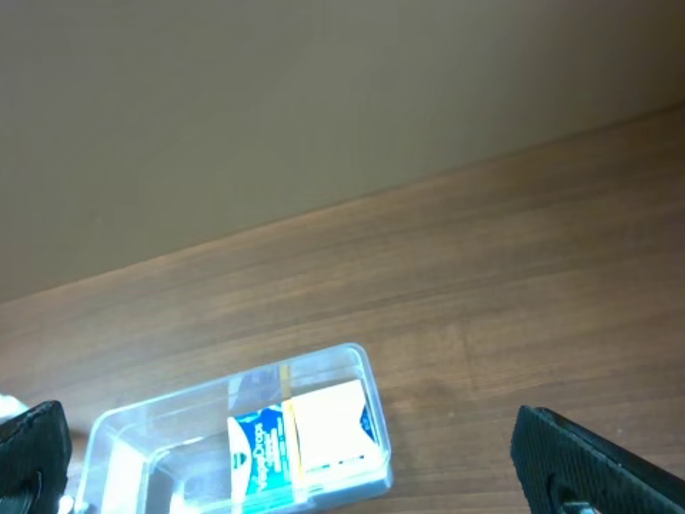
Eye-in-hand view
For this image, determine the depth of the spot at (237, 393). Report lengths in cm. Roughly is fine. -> 52
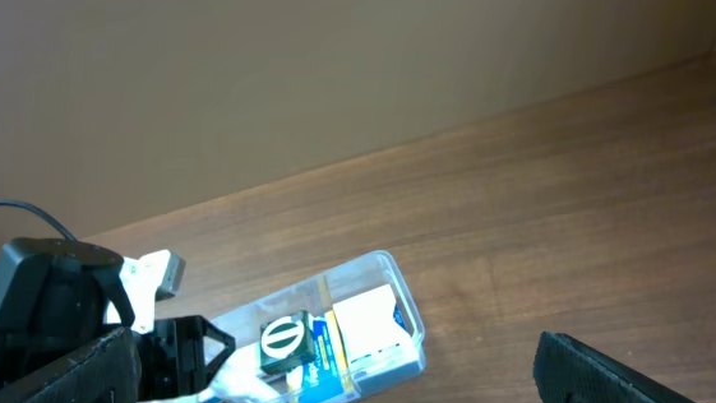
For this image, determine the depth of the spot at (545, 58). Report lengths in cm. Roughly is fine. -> 68
